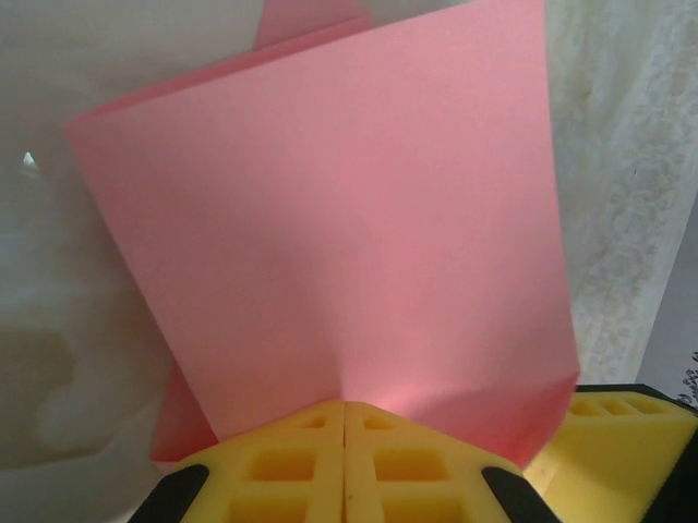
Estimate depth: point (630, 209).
about 28.1 centimeters
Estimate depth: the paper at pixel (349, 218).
about 8.4 centimeters
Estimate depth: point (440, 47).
about 8.3 centimeters
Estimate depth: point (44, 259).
about 6.2 centimeters
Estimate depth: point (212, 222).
about 7.2 centimeters
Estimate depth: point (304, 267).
about 8.2 centimeters
